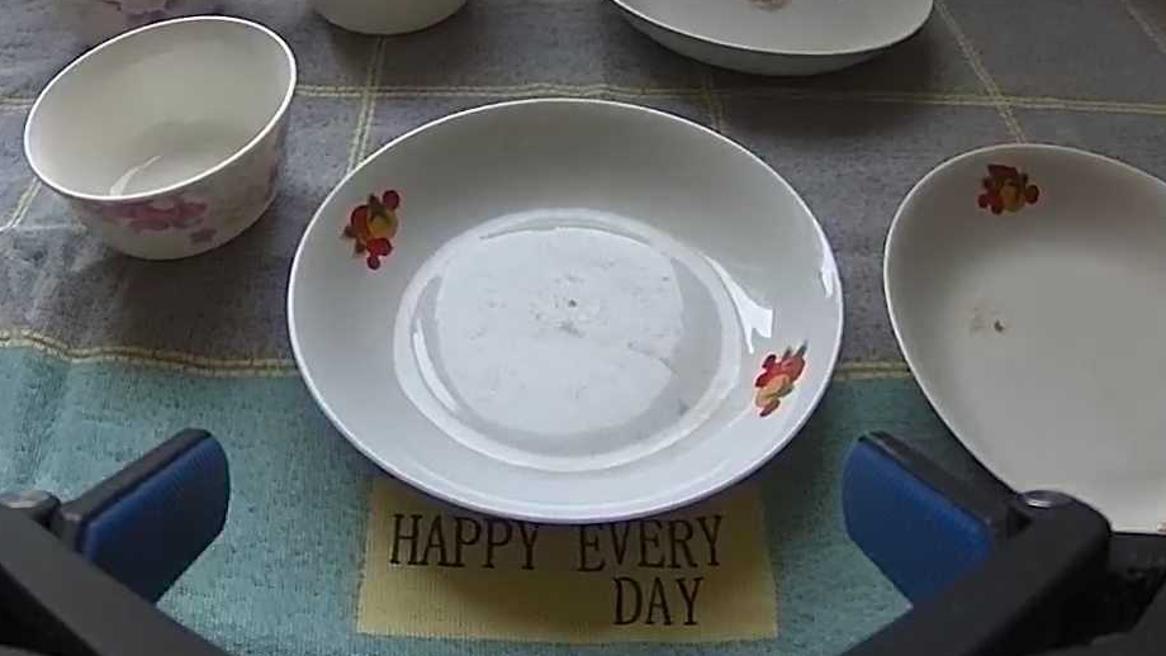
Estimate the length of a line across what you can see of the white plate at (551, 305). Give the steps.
True span ~ 17.5 cm
Edges: (289, 310), (840, 310)
Span in pixels = 840 - 289 = 551 px
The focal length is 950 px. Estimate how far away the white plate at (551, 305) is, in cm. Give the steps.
Depth = focal length * true span / span in pixels = 950 * 17.5 / 551 = 30.2 cm
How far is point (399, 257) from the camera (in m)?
0.33
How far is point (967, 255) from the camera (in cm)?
33.3
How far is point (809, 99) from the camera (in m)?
0.42
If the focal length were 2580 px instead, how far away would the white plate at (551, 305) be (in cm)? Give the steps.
Depth = focal length * true span / span in pixels = 2580 * 17.5 / 551 = 81.9 cm
